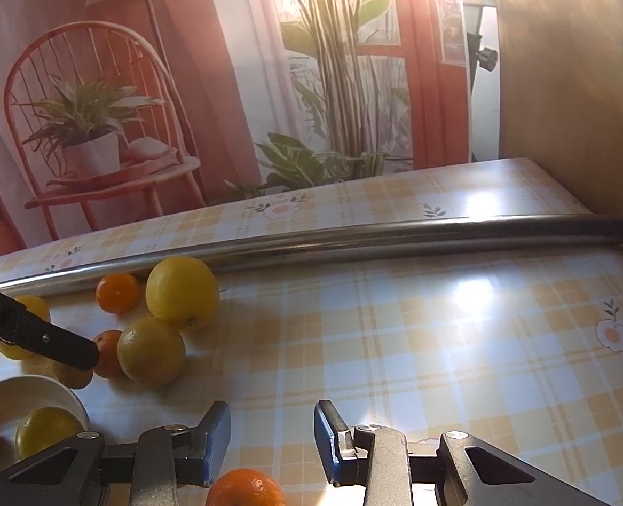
camera to the yellow fruit @ (47, 432) longer than camera to the tangerine @ (245, 493)?
Answer: Yes
Of the spot at pixel (439, 213) and the spot at pixel (180, 197), which sits deeper in the scene?
Answer: the spot at pixel (180, 197)
The spot at pixel (455, 155): more than 140 centimetres from the lens or not?
Answer: No
How far is the plate @ (7, 397) from where the picture was taken in cm? A rough figure will do.
Answer: The depth is 23 centimetres.
